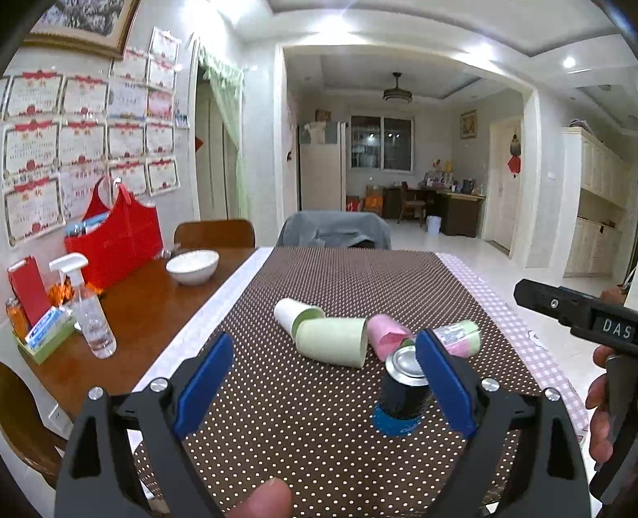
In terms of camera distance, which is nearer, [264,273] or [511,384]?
[511,384]

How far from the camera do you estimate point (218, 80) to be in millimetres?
1484

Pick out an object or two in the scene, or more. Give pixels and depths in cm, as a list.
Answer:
- dotted brown mat [321, 440]: 24.5 cm
- white cup [295, 312]: 41.6 cm
- dark can [404, 389]: 21.6 cm
- green cup [333, 341]: 34.9 cm
- table [151, 314]: 49.8 cm
- pink cup [388, 337]: 36.7 cm

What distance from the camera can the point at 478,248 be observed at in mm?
3120

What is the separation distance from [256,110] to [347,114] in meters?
2.92

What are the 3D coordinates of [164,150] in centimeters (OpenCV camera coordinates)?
(-87.0, -61.9, 111.4)

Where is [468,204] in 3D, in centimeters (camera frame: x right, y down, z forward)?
(245.3, -90.9, 351.4)

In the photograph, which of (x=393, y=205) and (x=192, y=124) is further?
(x=393, y=205)

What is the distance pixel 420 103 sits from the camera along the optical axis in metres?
4.01

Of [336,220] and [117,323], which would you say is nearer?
[117,323]

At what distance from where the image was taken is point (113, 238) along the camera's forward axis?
24.90 inches

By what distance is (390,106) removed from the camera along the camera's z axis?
431.4cm

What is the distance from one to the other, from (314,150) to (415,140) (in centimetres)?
235.9

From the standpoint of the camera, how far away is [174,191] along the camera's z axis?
4.185ft

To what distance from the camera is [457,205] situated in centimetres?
354.3

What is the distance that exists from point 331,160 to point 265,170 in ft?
5.57

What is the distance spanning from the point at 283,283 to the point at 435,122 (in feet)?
17.32

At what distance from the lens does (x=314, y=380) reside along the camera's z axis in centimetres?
34.8
